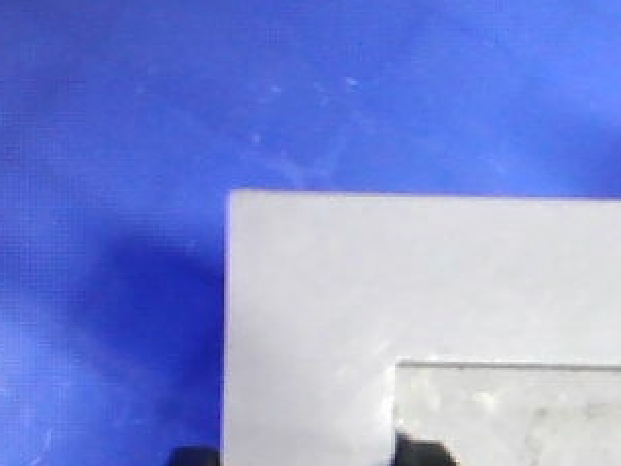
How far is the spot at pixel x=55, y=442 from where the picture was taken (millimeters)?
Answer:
211 millimeters.
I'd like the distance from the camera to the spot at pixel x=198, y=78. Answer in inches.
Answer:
I'd estimate 9.9 inches.
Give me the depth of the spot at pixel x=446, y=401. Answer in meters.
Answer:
About 0.133 meters from the camera.
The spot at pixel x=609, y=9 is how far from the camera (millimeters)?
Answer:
That's 285 millimeters.
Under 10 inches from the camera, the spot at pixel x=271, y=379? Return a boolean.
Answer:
true
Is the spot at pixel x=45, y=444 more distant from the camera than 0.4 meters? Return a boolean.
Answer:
false
